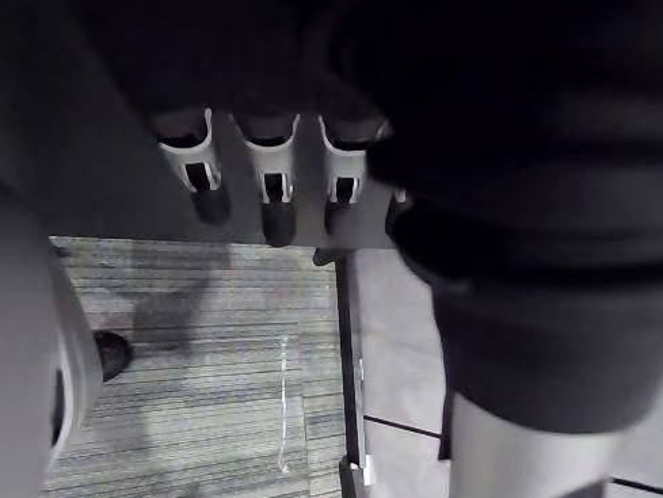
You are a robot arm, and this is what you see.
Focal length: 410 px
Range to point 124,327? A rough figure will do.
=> 0.52 meters
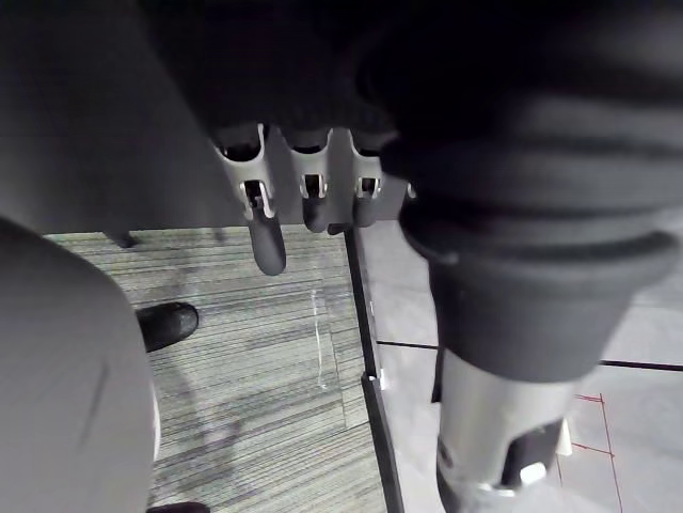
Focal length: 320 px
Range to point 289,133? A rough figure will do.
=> 0.12 meters
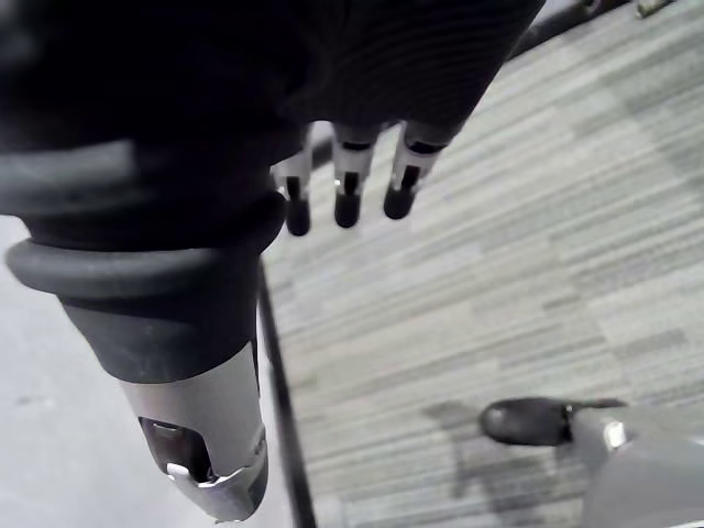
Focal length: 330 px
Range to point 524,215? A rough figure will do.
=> 0.58 meters
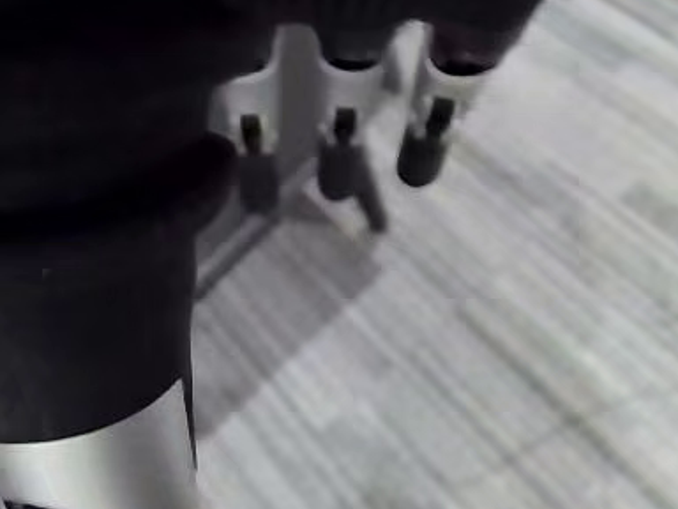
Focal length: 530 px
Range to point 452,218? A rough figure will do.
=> 0.65 meters
